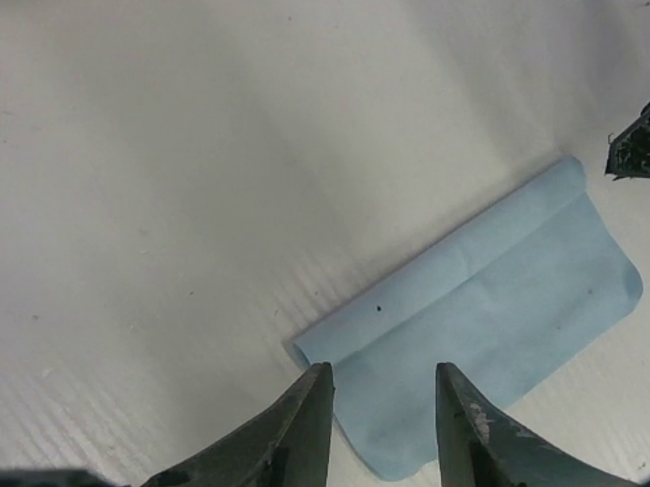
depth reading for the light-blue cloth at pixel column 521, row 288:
20.6 cm
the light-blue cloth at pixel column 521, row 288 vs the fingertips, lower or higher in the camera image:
higher
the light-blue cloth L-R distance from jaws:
right 5.4 cm
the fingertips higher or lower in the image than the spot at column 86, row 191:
lower
